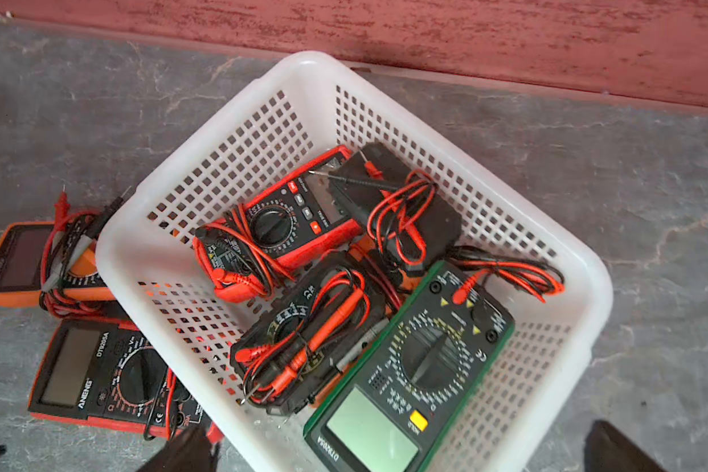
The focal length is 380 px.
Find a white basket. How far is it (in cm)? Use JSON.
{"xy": [310, 106], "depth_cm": 39.7}
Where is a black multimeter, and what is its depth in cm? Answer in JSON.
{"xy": [374, 433], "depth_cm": 28.3}
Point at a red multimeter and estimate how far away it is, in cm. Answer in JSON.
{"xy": [298, 222], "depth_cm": 36.2}
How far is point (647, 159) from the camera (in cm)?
43.1
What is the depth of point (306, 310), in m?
0.30
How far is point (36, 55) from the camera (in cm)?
52.3
